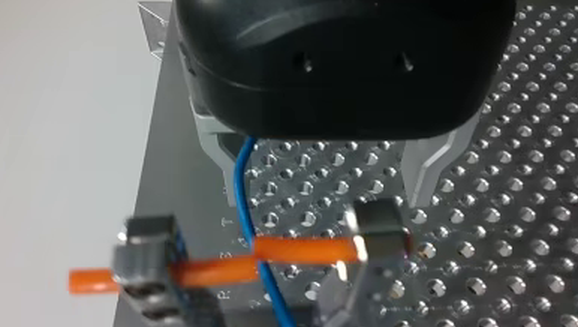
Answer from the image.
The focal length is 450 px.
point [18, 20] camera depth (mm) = 392
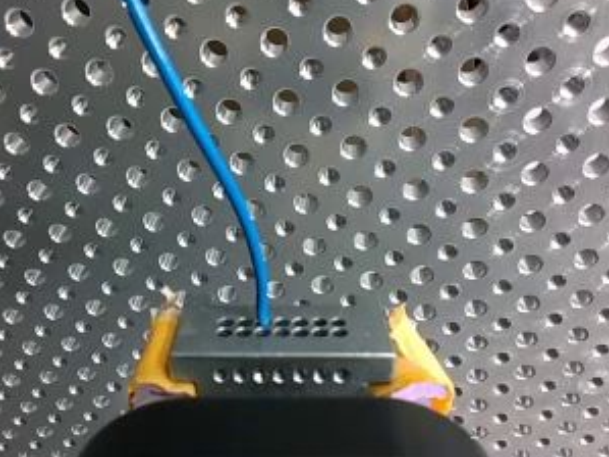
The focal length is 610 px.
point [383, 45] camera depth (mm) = 196
